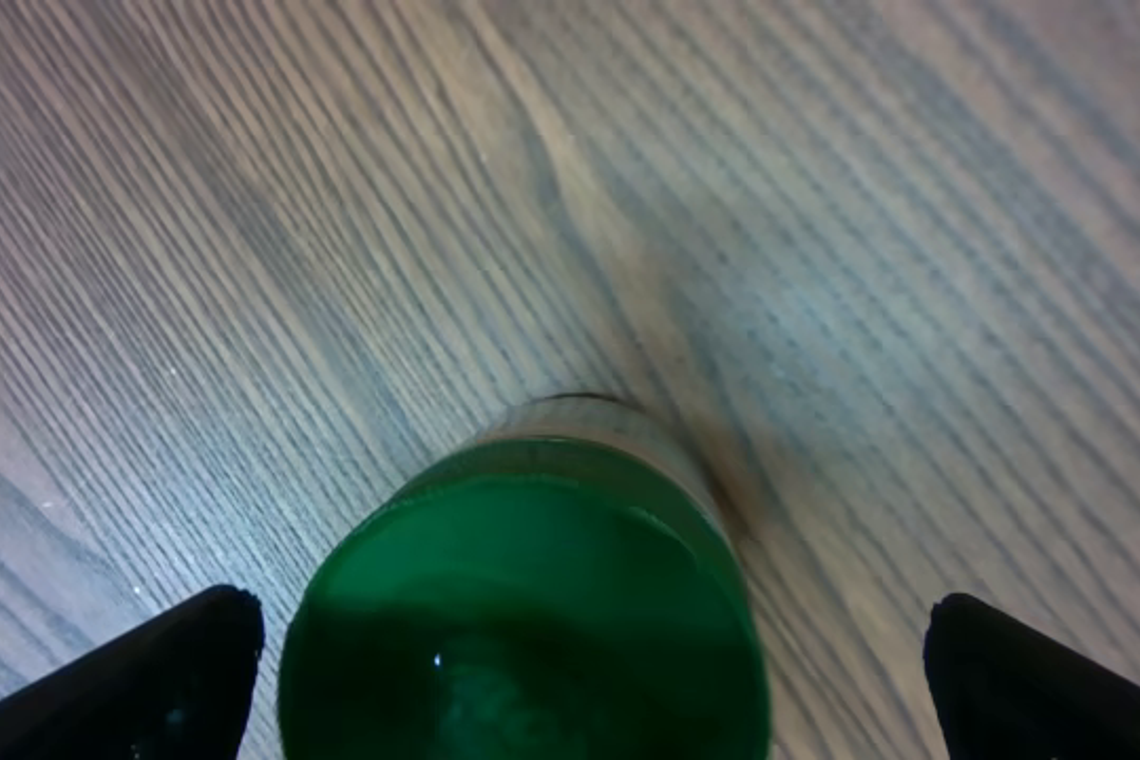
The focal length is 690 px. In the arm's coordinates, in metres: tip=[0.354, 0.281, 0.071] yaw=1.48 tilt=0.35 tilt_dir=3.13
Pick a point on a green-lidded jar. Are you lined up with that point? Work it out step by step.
Green-lidded jar: at (520, 630)
Spot straight below the gripper: (604, 628)
Error right in the picture: about -0.011 m
Error up in the picture: about 0.003 m
Picture right, in the arm's axes = (cos(yaw), sin(yaw)) = (cos(1.48), sin(1.48)) = (0.091, 0.996)
Picture up, in the arm's axes = (-sin(yaw), cos(yaw)) = (-0.996, 0.091)
Move = error right * picture right + error up * picture up = -0.011 * (0.091, 0.996) + 0.003 * (-0.996, 0.091) = (-0.004, -0.011) m
Target = tip + move = (0.354, 0.281) + (-0.004, -0.011) = (0.350, 0.270) m
Distance to move = sqrt((-0.004)^2 + (-0.011)^2) = 0.012 m
Lined up (within 0.02 m)? 0.012 < 0.02, so yes
